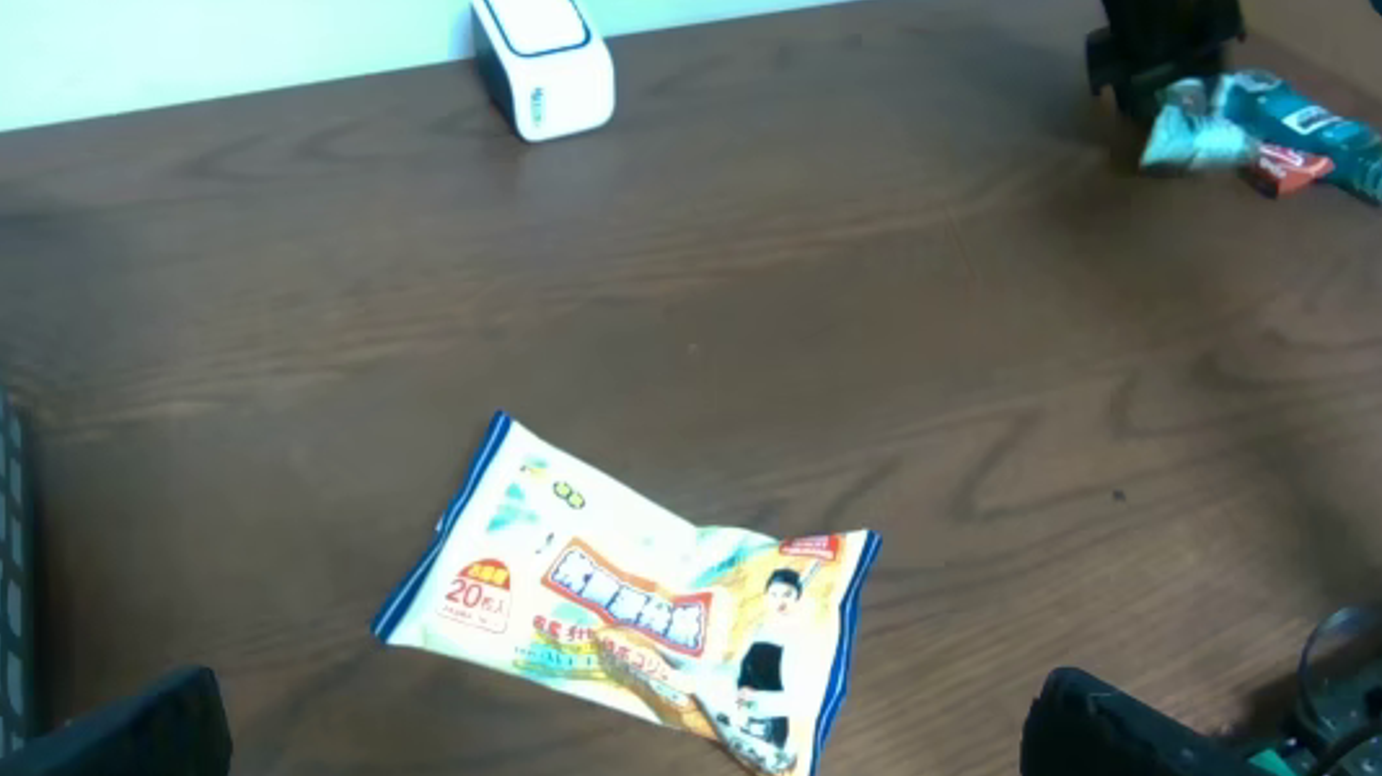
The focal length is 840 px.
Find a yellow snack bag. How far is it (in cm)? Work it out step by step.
Pixel: (674, 619)
Edge pixels: (447, 512), (844, 677)
Span in pixels = sqrt((844 - 447)^2 + (677 - 512)^2) = 430 px
Real span: about 21.9 cm
Distance = focal length * real span / span in pixels = 840 * 21.9 / 430 = 42.8 cm
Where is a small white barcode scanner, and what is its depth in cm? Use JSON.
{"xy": [542, 50], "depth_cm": 65.0}
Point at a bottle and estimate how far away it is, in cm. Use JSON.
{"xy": [1295, 122], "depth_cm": 75.5}
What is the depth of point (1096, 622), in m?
0.45
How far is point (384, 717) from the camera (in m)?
0.39
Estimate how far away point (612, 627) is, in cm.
41.2
